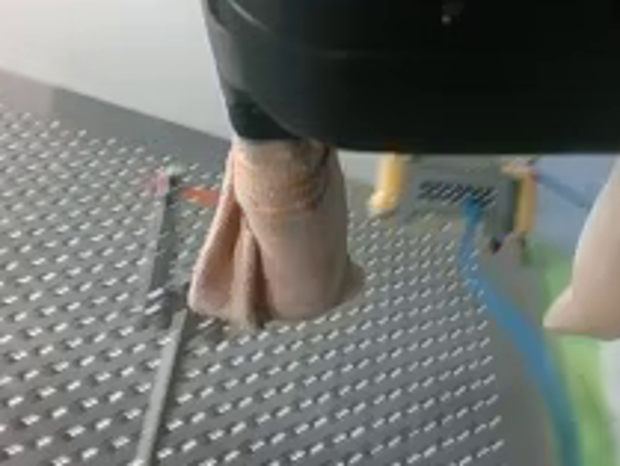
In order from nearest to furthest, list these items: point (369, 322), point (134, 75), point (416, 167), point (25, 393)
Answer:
point (416, 167) → point (25, 393) → point (369, 322) → point (134, 75)

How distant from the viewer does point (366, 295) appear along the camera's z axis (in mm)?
587

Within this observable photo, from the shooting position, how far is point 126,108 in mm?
731

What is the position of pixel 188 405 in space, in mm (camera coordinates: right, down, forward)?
(-60, 85, 457)

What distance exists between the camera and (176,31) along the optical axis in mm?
1118

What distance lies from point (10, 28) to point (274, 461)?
80.3 cm

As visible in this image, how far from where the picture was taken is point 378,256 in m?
0.64

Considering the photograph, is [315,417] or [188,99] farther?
[188,99]

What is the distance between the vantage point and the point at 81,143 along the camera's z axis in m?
0.66

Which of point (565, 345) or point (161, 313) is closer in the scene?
point (161, 313)

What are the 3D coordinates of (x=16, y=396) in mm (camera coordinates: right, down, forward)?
(-133, 75, 432)

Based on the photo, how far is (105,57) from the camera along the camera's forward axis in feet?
3.50

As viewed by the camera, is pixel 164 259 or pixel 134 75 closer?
pixel 164 259

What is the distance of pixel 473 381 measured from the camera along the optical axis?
537mm

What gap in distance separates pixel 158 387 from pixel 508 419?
9.55 inches

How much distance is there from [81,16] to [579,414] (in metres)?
0.81

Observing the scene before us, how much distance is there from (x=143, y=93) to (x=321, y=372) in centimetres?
53.3

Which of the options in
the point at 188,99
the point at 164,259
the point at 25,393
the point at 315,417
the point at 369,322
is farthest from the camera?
the point at 188,99

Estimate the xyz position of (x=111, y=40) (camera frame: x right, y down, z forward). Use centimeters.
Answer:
(-23.2, -22.7, 110.1)

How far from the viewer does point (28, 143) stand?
2.104 ft

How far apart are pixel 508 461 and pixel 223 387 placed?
15.8 cm

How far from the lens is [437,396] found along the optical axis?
516mm
